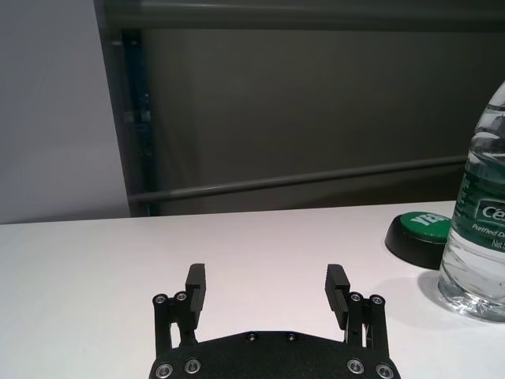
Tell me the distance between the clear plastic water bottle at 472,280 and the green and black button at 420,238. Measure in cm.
They're about 6.5 centimeters apart.
